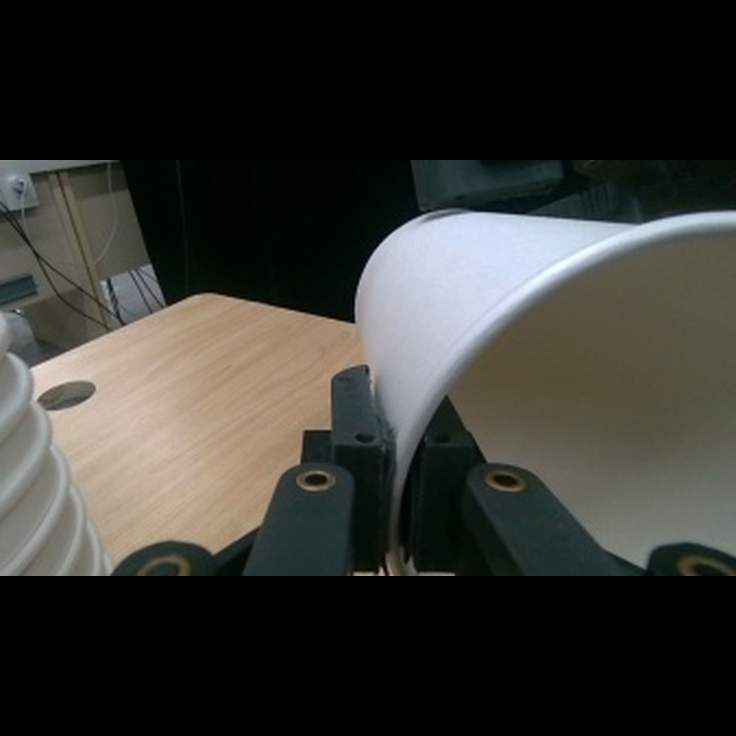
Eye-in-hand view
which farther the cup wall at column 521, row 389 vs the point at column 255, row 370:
The point at column 255, row 370
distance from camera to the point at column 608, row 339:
15.4 cm
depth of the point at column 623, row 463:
15.8 cm
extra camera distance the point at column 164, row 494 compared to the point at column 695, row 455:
16.3 cm
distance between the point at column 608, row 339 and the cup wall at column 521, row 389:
3.6 cm
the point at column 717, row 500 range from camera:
13.1 cm
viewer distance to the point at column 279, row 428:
36.2 cm
